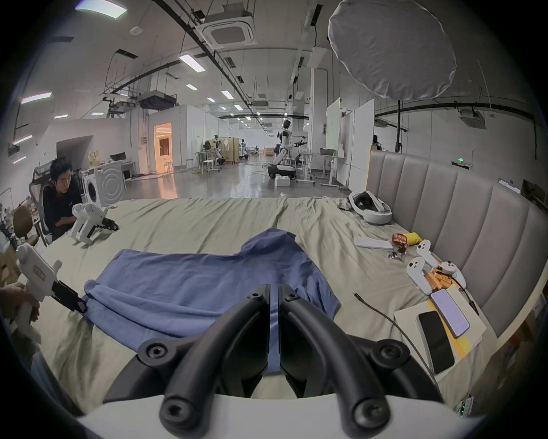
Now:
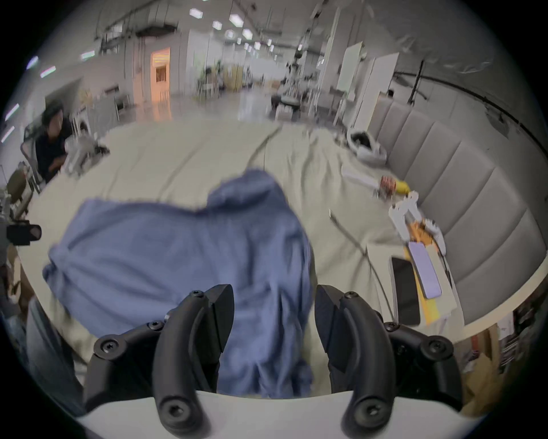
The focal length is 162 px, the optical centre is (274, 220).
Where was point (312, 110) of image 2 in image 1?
[307, 174]
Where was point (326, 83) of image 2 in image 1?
[315, 144]
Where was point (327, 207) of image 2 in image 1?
[350, 288]
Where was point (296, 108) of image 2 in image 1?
[293, 175]
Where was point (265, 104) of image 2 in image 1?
[263, 174]
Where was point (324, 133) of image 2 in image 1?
[327, 202]
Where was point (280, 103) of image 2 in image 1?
[277, 173]
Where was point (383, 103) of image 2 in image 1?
[376, 157]
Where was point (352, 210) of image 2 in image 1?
[373, 281]
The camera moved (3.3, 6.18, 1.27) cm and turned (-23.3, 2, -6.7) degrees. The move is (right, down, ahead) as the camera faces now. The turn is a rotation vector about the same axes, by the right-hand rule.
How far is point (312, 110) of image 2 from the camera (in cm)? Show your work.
Same point in image 1: (307, 174)
Lens distortion: too large to triangulate
Estimated depth ≈ 333.9 cm
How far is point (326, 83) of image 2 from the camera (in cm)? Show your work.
Same point in image 1: (315, 144)
Lens distortion: too large to triangulate
Estimated depth ≈ 366.0 cm
